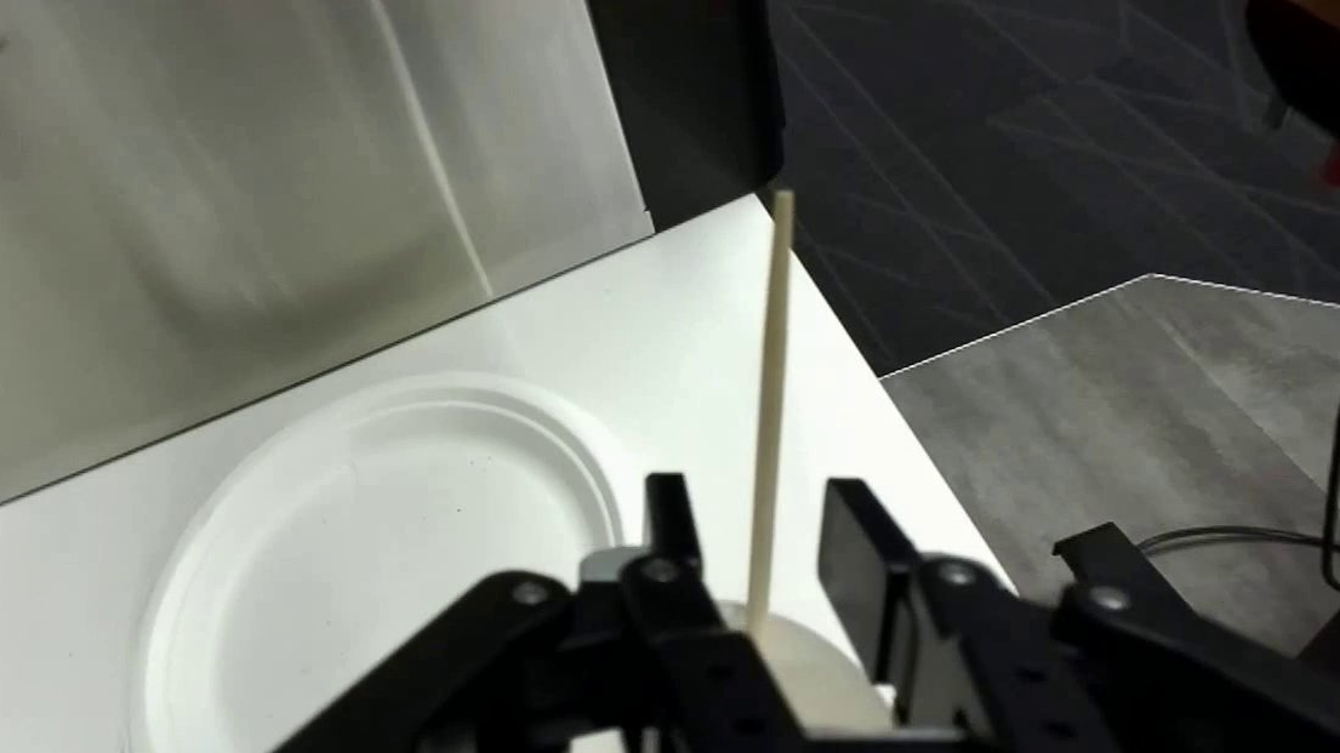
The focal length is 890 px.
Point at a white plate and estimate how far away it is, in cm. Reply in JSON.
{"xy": [445, 480], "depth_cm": 40.0}
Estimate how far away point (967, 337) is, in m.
1.415
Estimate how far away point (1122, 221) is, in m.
1.469
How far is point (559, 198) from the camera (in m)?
0.427
